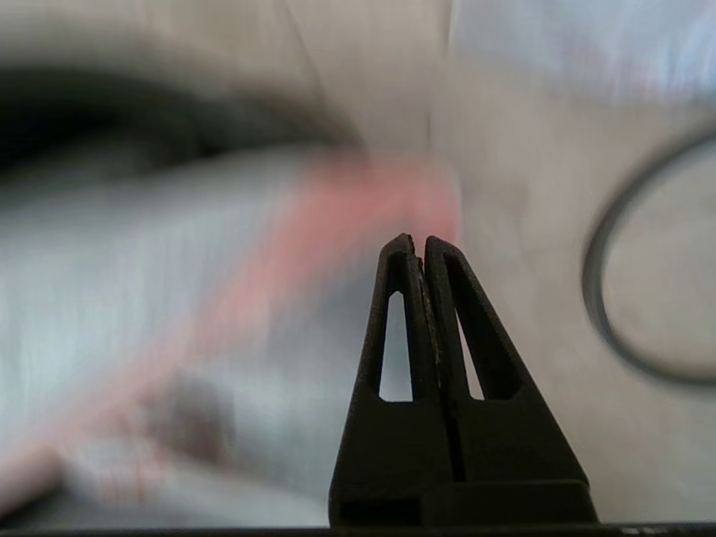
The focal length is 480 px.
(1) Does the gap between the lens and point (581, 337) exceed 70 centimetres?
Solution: No
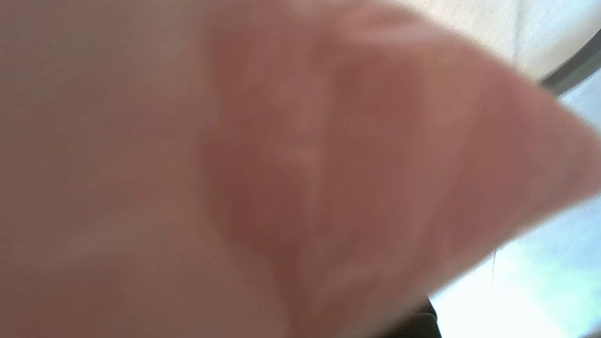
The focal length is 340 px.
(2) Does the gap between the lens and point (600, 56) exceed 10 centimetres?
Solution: Yes
